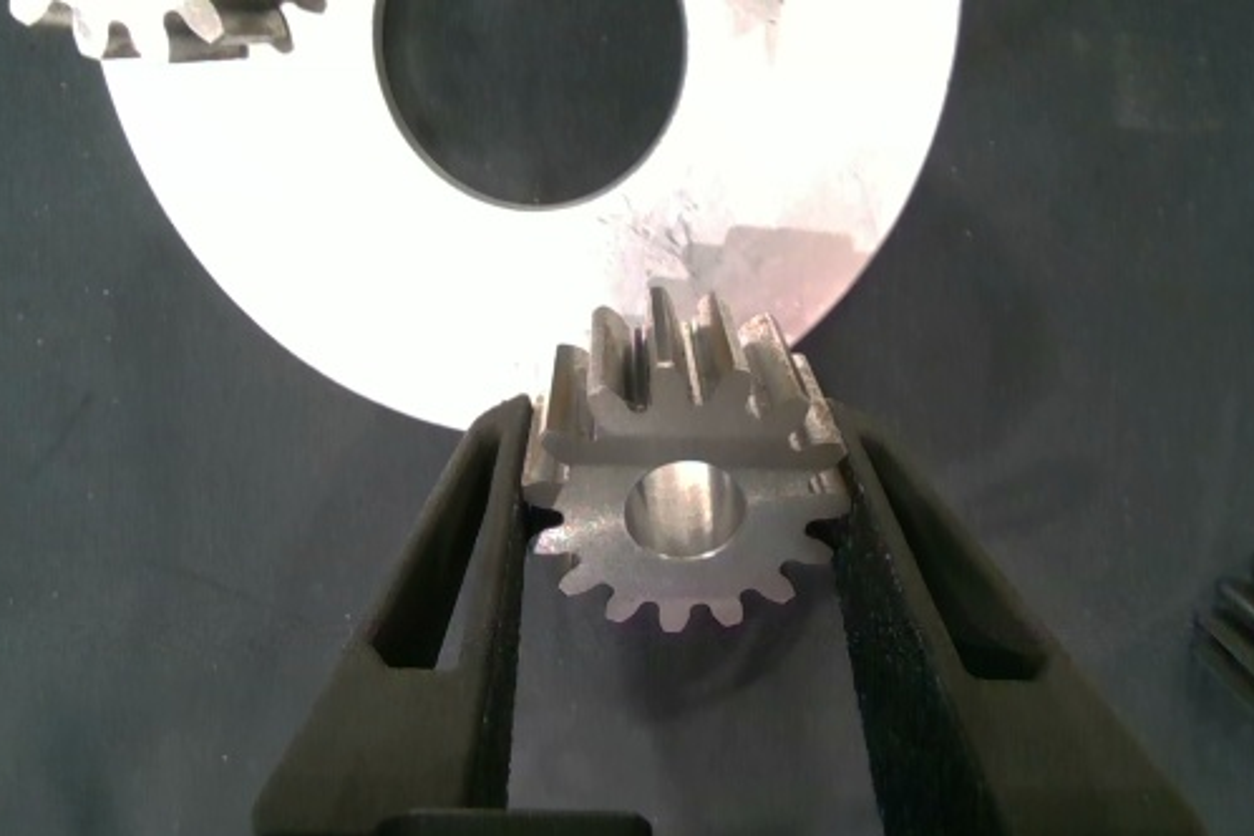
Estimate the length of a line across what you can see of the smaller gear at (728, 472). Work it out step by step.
Real span ≈ 4.0 cm
Endpoints: (532, 433), (846, 496)
Span in the image = √((846 − 532)² + (496 − 433)²) = 320 px
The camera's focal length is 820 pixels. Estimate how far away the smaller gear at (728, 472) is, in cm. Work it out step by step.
Depth = focal length × real span ÷ span in the image = 820 × 4.0 ÷ 320 = 10.2 cm
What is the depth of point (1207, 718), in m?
0.218
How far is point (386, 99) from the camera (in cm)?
14.0
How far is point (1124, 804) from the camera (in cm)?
6.7
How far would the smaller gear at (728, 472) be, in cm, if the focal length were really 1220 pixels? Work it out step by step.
Depth = focal length × real span ÷ span in the image = 1220 × 4.0 ÷ 320 = 15.2 cm
